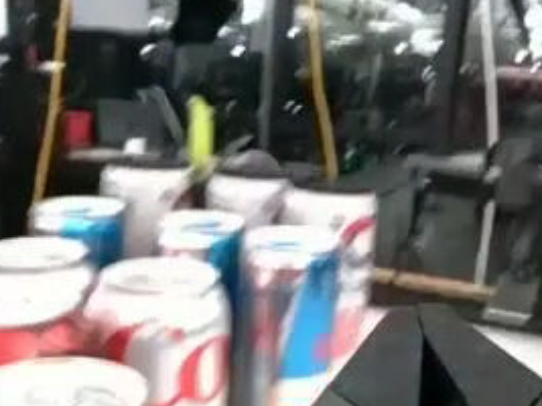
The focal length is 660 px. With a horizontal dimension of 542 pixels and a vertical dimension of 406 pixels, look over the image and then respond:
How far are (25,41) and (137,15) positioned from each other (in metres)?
0.536

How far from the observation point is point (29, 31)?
323.7 cm

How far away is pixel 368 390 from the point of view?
72mm

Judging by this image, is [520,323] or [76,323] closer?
[76,323]

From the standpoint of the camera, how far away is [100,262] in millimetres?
393

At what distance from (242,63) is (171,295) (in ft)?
10.508

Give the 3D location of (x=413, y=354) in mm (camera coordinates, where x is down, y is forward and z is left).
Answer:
(19, 82, -18)

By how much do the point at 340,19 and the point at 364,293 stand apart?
10.037 feet

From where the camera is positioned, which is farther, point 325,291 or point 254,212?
point 254,212

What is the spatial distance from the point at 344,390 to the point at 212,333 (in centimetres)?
23.2

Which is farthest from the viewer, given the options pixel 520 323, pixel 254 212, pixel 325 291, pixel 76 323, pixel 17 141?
pixel 17 141

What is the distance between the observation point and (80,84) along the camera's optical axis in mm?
3262

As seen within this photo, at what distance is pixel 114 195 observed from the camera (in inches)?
17.26

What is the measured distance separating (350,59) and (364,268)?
118.52 inches

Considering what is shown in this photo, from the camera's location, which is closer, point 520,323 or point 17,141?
point 520,323

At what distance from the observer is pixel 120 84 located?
338.4 cm

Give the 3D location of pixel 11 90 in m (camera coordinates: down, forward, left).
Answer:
(-0.477, 2.939, 1.089)

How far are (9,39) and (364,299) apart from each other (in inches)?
119.04

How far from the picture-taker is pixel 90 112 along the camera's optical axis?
10.618 feet

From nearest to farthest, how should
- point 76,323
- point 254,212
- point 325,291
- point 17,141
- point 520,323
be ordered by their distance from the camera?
point 76,323, point 325,291, point 254,212, point 520,323, point 17,141

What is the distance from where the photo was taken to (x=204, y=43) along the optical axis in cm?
344.7

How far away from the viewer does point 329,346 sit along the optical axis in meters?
0.357

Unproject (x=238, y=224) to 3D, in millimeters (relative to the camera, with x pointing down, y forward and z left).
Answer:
(12, 385, 17)
